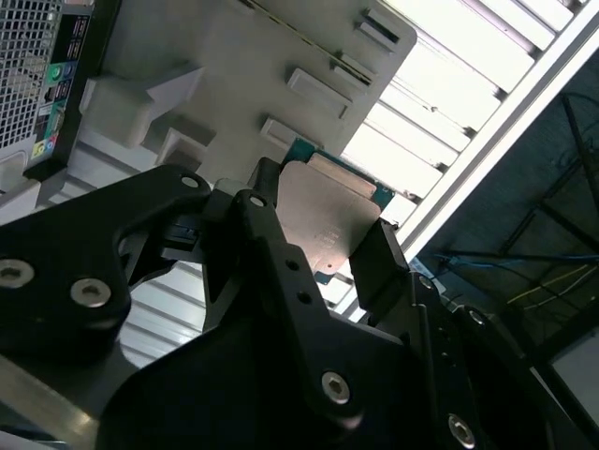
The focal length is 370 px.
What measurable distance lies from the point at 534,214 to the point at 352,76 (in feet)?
4.132

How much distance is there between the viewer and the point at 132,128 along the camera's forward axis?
0.199 meters

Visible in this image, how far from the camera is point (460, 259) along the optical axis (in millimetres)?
1324

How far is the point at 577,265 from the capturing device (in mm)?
1387

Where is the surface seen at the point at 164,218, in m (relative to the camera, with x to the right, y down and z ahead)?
(-0.034, -0.001, 0.094)

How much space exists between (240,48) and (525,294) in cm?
153.0

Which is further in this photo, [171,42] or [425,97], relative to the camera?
[425,97]

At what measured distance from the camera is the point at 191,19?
296 mm

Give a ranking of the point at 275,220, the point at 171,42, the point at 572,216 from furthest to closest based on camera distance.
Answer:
1. the point at 572,216
2. the point at 171,42
3. the point at 275,220

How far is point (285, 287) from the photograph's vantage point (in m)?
0.077

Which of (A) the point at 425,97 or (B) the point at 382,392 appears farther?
(A) the point at 425,97

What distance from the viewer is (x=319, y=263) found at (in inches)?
6.02

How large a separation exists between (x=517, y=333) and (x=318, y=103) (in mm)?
1423

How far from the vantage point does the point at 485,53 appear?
0.313 meters

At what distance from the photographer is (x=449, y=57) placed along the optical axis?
1.032 ft

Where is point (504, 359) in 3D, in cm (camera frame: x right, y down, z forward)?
(5.4, 3.6, 9.6)

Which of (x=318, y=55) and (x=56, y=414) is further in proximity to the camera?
(x=318, y=55)

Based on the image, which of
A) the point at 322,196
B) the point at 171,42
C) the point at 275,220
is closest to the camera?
the point at 275,220

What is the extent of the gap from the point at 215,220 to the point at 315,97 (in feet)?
0.774

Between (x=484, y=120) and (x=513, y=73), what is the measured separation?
1.72 inches

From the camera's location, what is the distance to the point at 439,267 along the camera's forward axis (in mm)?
1389

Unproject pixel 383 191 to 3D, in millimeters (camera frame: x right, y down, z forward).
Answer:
(33, -12, 142)

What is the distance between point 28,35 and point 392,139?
287 millimetres
